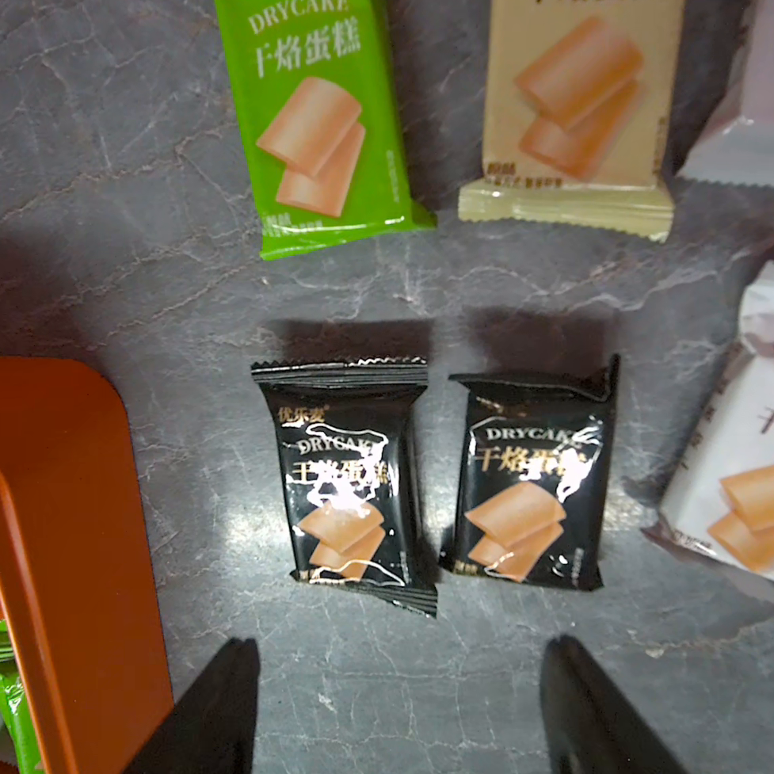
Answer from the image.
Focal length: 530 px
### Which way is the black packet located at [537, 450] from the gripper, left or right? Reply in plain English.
To reach the black packet located at [537, 450], the hand has to go right.

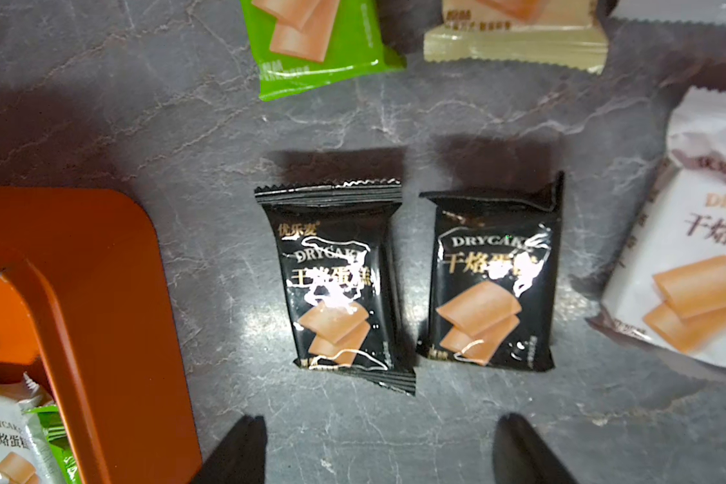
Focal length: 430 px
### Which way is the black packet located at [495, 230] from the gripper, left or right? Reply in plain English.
To reach the black packet located at [495, 230], the hand has to go right.

